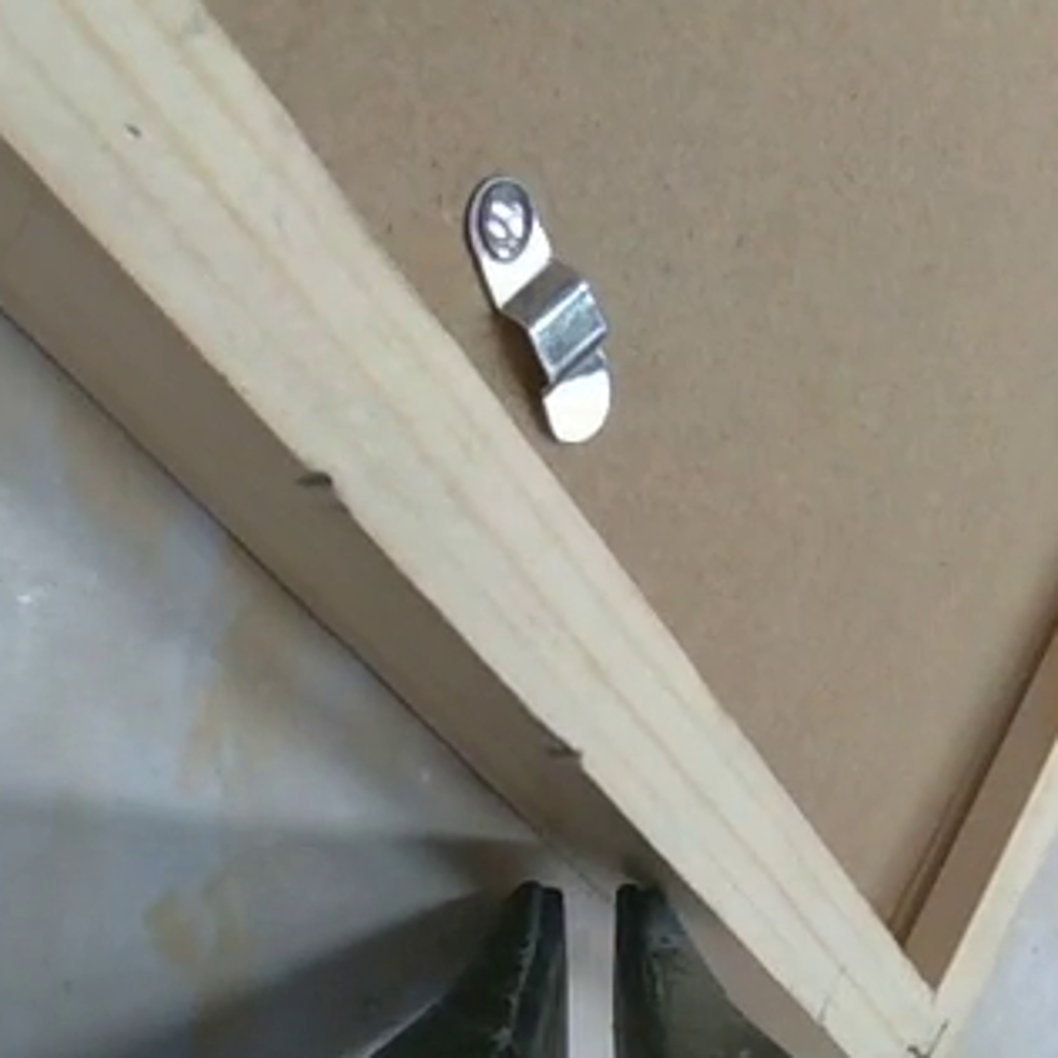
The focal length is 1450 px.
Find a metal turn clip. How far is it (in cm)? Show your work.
Pixel: (537, 296)
Edge pixels: (486, 179), (600, 425)
Span in the image = sqrt((600 - 486)^2 + (425 - 179)^2) = 271 px
Actual span ≈ 2.4 cm
Distance = focal length * actual span / span in the image = 1450 * 2.4 / 271 = 12.8 cm
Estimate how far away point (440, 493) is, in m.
0.104
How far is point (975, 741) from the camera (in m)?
0.201
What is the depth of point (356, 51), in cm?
10.6
